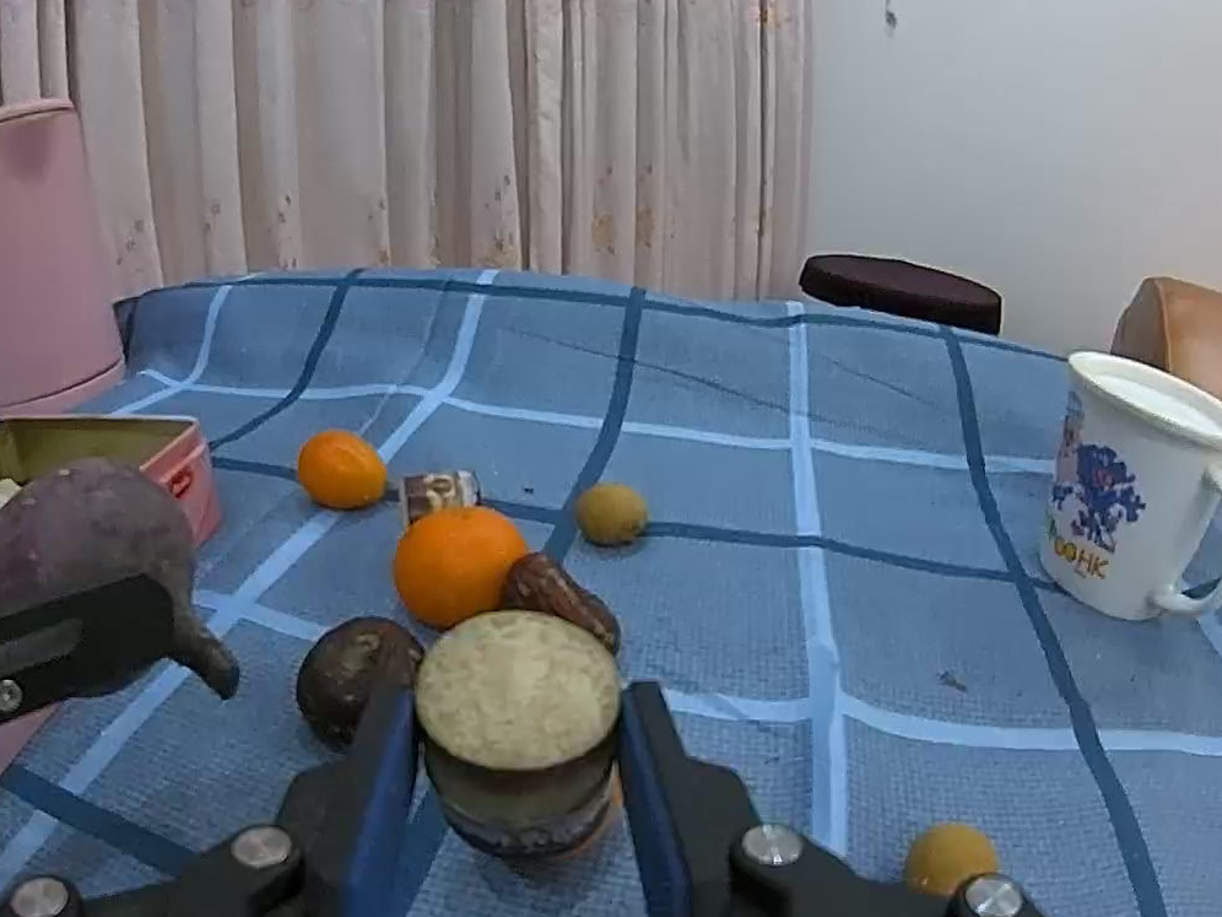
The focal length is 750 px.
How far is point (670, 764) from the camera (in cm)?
9.5
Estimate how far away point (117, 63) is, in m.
0.89
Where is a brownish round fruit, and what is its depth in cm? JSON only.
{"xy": [346, 664], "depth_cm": 21.1}
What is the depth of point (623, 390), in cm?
43.6
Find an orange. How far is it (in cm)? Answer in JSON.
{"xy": [339, 465], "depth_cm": 32.9}
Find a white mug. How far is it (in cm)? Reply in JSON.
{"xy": [1150, 448], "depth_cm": 21.6}
